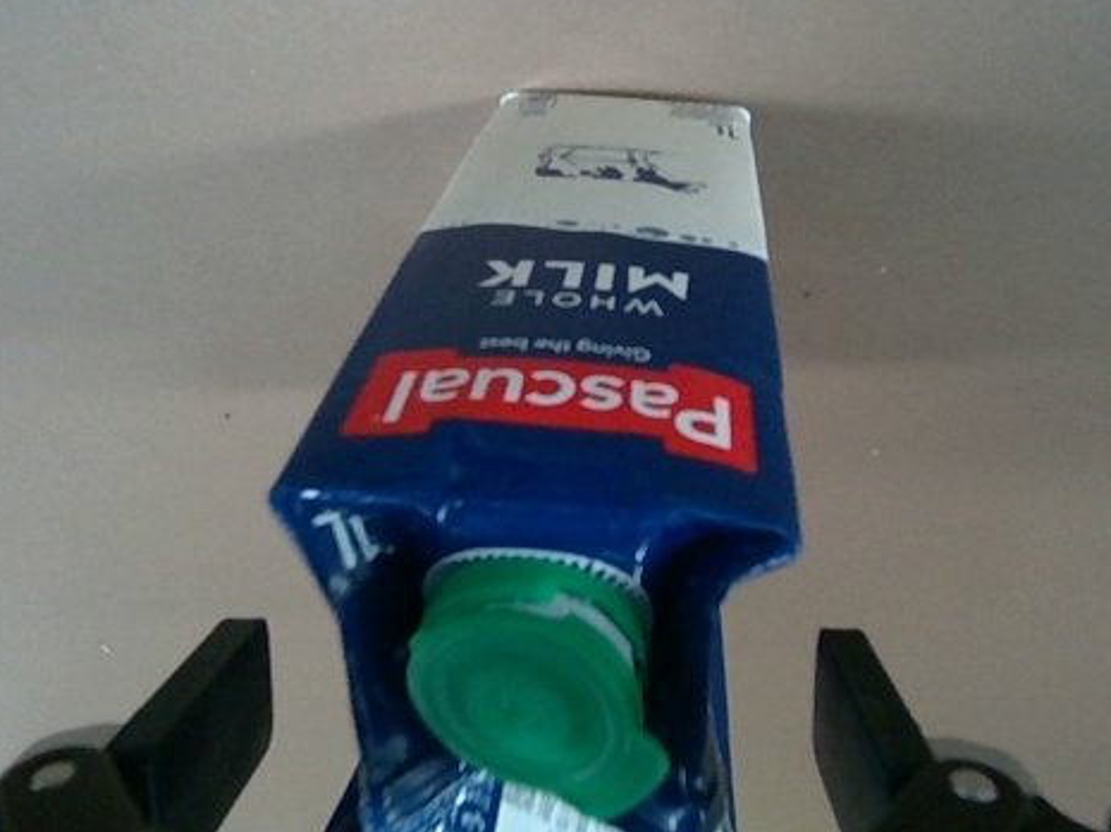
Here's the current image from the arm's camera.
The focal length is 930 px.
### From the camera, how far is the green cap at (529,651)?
~11.2 centimetres

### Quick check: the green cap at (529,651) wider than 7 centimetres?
No

